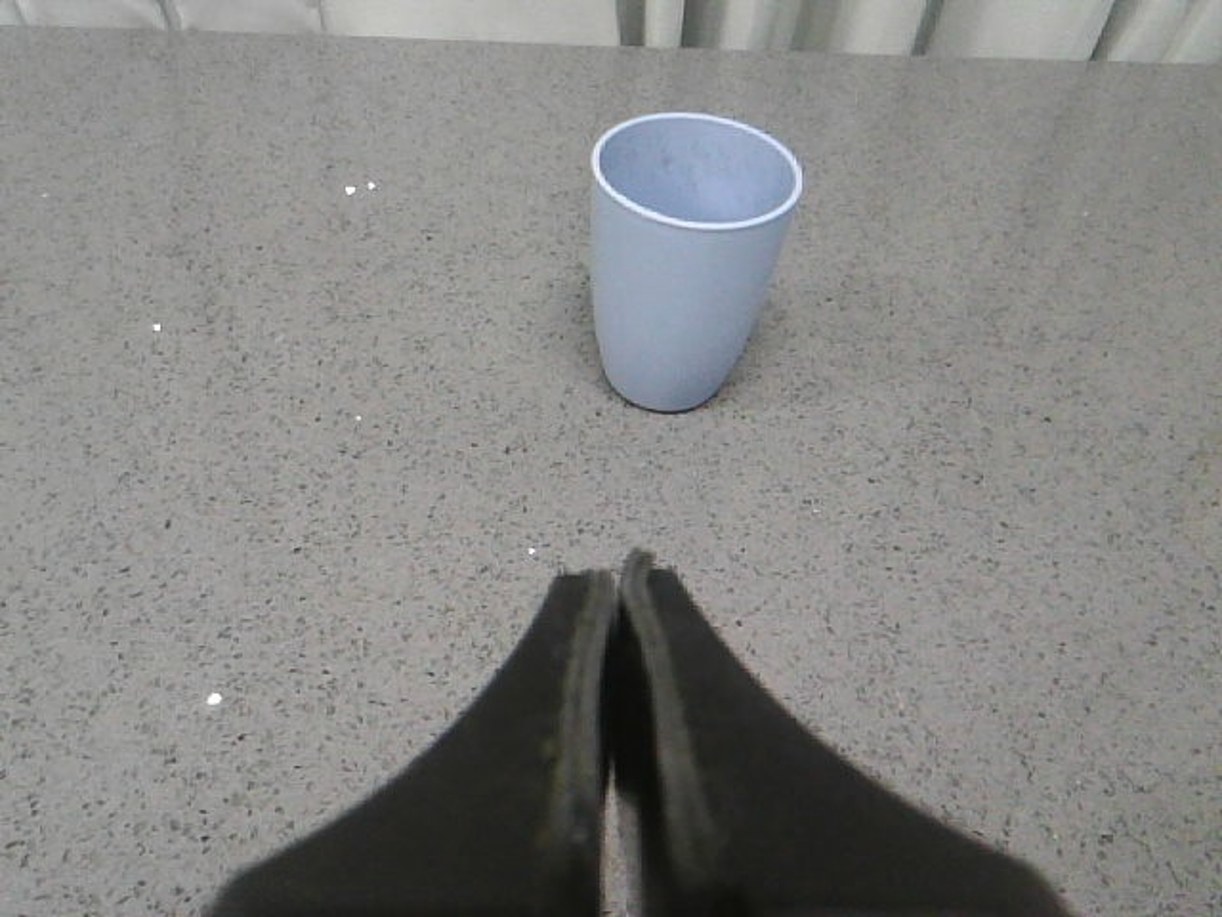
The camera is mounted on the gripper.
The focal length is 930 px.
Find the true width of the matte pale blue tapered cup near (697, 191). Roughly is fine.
7 cm
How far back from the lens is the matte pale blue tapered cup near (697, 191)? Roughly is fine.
Maybe 39 cm.
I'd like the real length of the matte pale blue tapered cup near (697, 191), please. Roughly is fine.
I'd put the matte pale blue tapered cup near (697, 191) at 12 cm.
